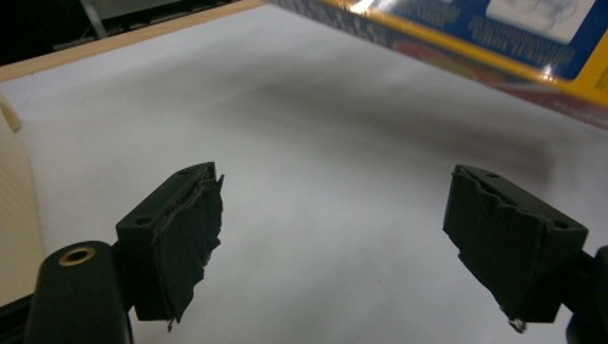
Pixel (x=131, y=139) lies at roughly 10 inches from the camera.
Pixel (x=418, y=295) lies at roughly 7 inches from the camera.
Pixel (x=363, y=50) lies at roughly 14 inches from the camera.
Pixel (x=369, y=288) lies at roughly 7 inches from the camera.
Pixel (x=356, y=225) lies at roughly 8 inches from the camera.
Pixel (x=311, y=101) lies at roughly 11 inches from the camera.
